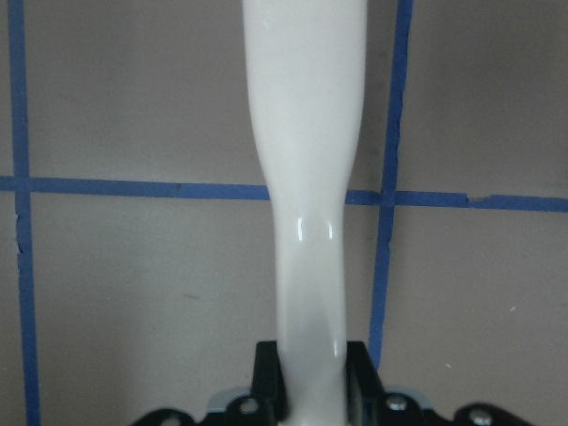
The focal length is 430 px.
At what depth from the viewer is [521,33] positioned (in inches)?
11.04

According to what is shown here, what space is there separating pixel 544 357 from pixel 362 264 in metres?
0.156

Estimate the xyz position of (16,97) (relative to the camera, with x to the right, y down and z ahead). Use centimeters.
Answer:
(-16.7, -7.2, 26.9)

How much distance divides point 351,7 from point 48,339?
28.7 centimetres

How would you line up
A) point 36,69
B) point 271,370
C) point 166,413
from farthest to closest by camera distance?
point 36,69 > point 271,370 > point 166,413

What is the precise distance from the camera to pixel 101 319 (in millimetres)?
297

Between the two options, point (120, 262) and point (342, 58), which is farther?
point (120, 262)

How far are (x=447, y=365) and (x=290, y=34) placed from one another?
0.894 feet

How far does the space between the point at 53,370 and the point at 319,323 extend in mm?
247

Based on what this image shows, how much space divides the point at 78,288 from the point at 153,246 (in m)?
0.059

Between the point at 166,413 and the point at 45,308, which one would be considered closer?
the point at 166,413

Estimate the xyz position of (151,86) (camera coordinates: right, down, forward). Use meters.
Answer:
(-0.083, -0.079, 0.272)

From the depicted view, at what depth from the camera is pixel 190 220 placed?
0.949ft

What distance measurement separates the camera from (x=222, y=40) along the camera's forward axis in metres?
0.269

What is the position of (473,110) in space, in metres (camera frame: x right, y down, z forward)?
(0.125, -0.068, 0.287)

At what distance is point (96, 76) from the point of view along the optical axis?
0.269 m

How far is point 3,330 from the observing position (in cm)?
29.5

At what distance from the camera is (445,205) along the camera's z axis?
29.7 centimetres

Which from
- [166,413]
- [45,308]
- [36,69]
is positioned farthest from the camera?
[45,308]

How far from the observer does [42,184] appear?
0.280 metres

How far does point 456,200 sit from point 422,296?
71mm

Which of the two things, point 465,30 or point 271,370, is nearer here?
point 271,370

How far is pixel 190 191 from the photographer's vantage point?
0.286m
